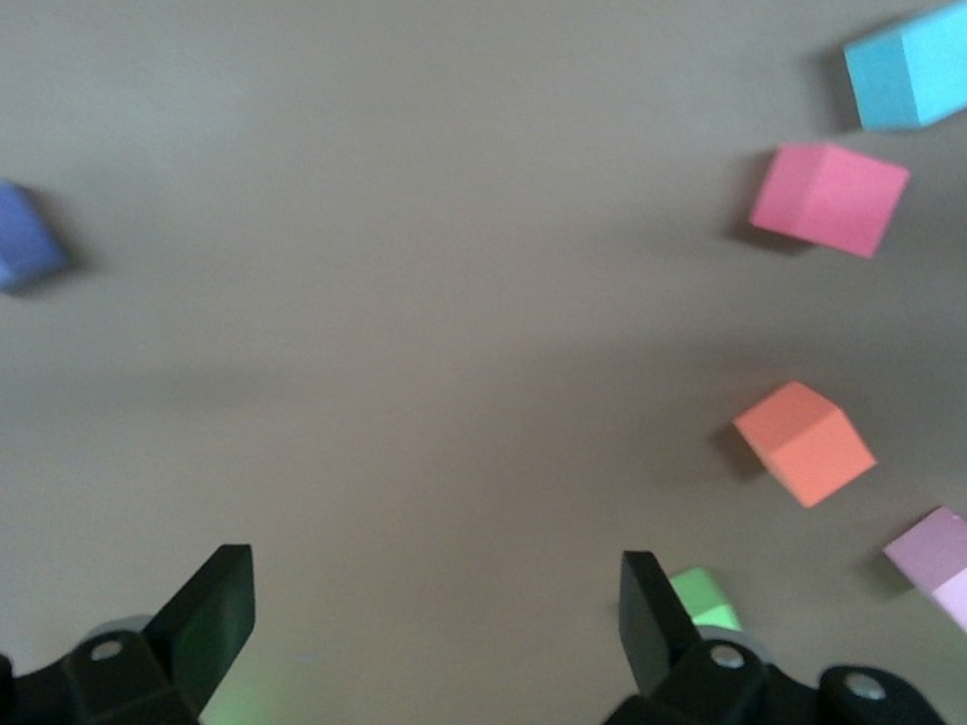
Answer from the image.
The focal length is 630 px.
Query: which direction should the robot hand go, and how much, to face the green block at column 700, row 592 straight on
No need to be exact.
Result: Approximately 0.20m to the right and 0.18m down.
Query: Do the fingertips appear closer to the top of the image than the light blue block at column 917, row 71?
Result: No.
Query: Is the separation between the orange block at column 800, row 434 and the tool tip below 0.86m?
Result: yes
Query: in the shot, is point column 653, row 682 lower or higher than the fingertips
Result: Point column 653, row 682 is lower in the shot.
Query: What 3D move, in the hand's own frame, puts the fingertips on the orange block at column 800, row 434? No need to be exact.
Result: The hand-frame displacement from the fingertips to the orange block at column 800, row 434 is 0.24m to the right, 0.03m down and 0.28m forward.
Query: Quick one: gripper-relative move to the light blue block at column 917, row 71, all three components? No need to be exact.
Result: Looks like 0.28m to the right, 0.21m up and 0.24m forward.
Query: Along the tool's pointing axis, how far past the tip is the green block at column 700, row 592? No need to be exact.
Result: That'd be 0.34m.
